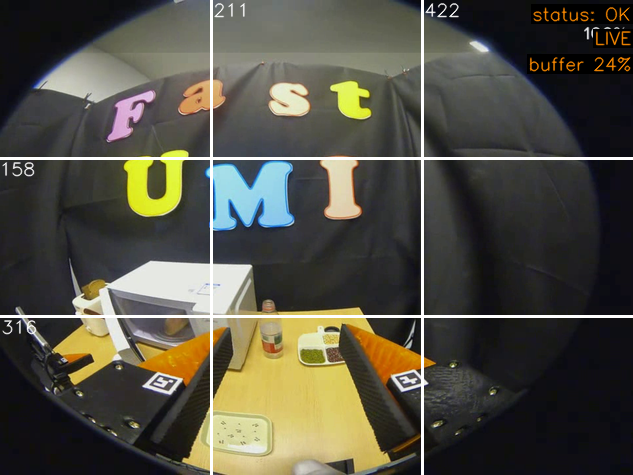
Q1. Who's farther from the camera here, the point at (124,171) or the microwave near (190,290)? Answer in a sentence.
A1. Measured from the camera, the farther of the point at (124,171) and the microwave near (190,290) is the point at (124,171).

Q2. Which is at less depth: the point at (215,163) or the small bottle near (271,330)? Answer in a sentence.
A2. Weighing the point at (215,163) against the small bottle near (271,330) for camera distance, the nearer is the small bottle near (271,330).

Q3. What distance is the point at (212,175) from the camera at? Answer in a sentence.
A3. Relative to the camera, the point at (212,175) sits at a depth of 73.9 centimeters.

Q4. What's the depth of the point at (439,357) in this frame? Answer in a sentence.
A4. The point at (439,357) lies at roughly 62.7 centimeters from the camera.

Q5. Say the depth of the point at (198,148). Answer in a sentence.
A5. In this image, the depth of the point at (198,148) is roughly 70.1 centimeters.

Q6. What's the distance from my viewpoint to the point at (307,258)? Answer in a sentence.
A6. Measured from the camera, the point at (307,258) is 87.2 centimeters away.

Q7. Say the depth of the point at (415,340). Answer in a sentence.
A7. The distance between the lens and the point at (415,340) is 73.1 centimeters.

